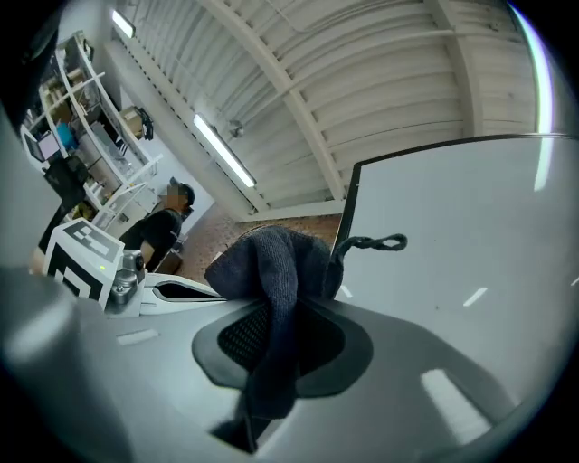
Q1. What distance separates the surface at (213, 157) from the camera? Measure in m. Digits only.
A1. 1.99

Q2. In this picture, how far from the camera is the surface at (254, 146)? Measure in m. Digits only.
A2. 1.65

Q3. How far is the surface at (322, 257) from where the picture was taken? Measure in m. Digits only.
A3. 0.10

